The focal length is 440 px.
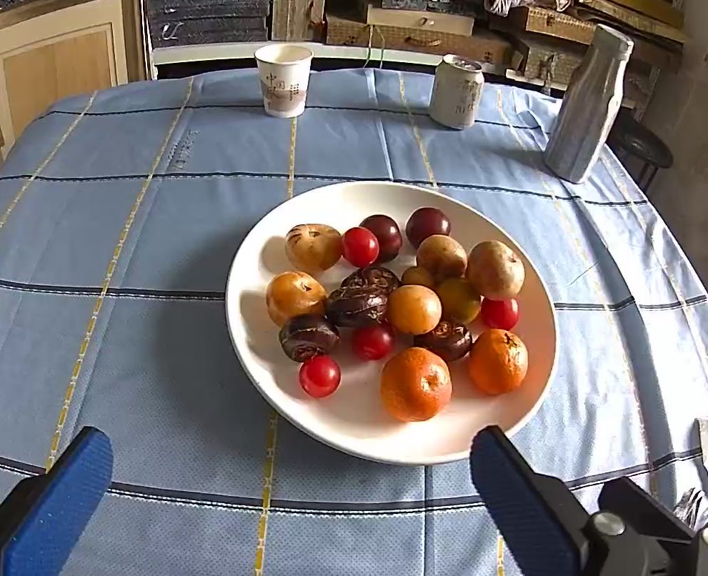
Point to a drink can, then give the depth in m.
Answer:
[456, 91], 0.519 m

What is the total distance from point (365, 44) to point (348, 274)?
45.81 inches

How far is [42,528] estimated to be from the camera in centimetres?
6.1

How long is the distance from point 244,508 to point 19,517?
210 millimetres

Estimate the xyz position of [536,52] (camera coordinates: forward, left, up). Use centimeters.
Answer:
(121.1, -62.6, 76.8)

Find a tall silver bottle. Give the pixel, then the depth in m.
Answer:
(588, 104), 0.451 m

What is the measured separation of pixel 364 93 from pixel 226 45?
0.890 metres

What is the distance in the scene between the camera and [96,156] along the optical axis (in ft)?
1.492

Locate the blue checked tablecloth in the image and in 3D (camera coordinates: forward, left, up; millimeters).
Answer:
(123, 294), at (334, 192, -4)

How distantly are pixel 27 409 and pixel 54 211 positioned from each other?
231 millimetres

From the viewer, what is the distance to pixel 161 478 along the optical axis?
0.247 m

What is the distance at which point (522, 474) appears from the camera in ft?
0.285

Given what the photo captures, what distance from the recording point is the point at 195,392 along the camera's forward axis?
29.0cm

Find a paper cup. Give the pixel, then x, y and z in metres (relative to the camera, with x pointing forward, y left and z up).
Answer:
(283, 81), at (0.494, 0.080, 0.255)

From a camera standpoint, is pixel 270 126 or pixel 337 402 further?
pixel 270 126

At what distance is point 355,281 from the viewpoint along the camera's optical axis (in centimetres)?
33.0

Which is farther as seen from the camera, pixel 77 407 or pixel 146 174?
pixel 146 174

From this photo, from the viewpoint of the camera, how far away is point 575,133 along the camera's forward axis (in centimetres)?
48.5

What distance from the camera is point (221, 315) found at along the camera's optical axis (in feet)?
1.094

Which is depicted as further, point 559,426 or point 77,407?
point 559,426

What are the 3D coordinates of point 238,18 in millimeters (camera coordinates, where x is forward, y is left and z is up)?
(1156, 329, 851)
